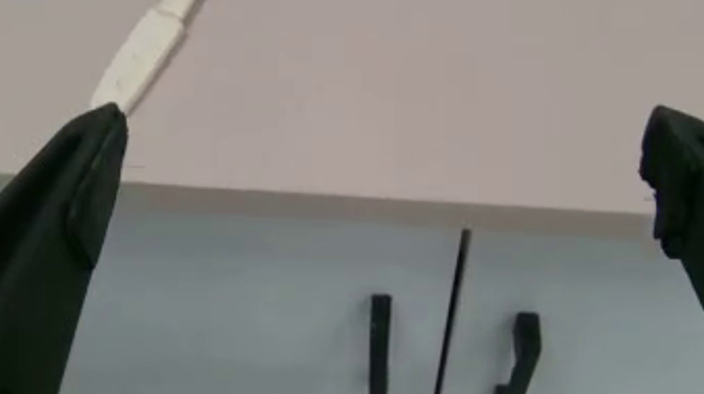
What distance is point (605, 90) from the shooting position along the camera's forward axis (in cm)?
36.2

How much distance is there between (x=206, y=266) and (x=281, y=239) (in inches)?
2.16

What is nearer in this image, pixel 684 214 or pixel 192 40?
pixel 684 214

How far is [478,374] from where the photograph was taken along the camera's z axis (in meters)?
0.435

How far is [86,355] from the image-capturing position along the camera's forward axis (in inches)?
18.97

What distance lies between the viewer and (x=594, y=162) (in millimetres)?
328

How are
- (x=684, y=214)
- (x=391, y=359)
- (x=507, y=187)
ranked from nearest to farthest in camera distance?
(x=684, y=214) < (x=507, y=187) < (x=391, y=359)

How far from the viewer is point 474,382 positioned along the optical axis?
44.3 cm

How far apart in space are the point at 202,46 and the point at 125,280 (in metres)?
0.148

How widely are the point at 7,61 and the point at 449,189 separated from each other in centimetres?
27.3

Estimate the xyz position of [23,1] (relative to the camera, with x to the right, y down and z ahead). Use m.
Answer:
(-0.221, -0.132, 0.439)

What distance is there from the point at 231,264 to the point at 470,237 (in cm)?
13.4

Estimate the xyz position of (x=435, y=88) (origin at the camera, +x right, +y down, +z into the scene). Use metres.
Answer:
(0.045, -0.060, 0.366)

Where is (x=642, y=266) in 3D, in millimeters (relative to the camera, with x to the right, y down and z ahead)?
(146, 34, 346)

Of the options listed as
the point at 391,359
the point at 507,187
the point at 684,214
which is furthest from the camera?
the point at 391,359

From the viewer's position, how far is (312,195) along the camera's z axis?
1.033ft

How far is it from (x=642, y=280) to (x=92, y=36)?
34.8cm

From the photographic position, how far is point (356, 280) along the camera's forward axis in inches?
15.02

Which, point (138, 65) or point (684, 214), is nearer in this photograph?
point (684, 214)

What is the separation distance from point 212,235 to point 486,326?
0.540 feet

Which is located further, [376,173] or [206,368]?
[206,368]

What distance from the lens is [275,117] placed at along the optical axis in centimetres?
34.9

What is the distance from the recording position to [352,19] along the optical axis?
412 mm
